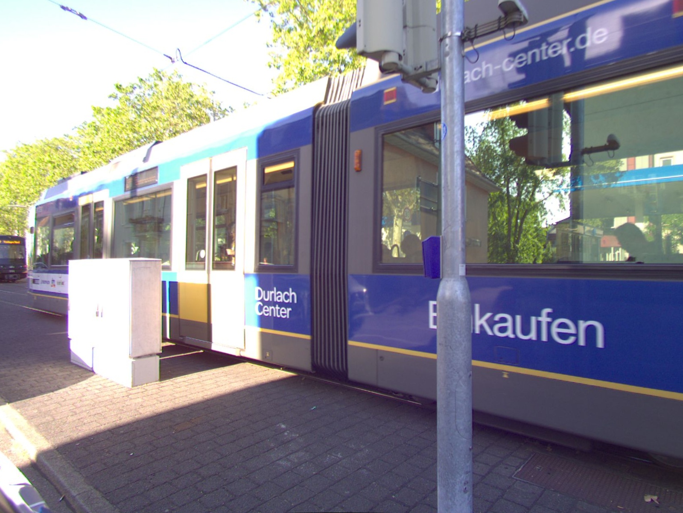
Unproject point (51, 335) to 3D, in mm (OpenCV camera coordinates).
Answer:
(-5679, 1503, 8286)

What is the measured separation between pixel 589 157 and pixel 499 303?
3.51 ft

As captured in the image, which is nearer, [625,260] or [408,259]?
[625,260]

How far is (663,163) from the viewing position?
240 centimetres

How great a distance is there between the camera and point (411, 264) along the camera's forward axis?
3.54m

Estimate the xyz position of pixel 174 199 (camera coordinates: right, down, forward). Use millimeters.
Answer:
(-2438, -817, 6196)

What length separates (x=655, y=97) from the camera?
2432mm

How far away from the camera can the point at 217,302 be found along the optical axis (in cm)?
532

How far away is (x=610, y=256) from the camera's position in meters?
2.69

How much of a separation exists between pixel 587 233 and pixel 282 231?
288cm

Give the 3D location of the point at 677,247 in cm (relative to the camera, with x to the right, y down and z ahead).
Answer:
(184, -5, 234)

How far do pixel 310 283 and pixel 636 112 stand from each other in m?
2.94

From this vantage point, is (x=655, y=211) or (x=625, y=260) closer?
(x=655, y=211)

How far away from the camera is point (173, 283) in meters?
6.03

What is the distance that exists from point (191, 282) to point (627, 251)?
499 centimetres

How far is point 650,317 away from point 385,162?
4.34 meters

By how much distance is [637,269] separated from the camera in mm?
2473

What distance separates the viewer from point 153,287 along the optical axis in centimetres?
482

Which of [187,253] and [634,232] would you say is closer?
[634,232]

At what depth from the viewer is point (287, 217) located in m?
4.57

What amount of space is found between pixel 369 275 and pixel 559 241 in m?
1.56

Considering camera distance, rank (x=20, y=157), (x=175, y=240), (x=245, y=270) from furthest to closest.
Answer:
(x=20, y=157) > (x=175, y=240) > (x=245, y=270)

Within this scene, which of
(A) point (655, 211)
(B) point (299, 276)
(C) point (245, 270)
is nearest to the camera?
(A) point (655, 211)
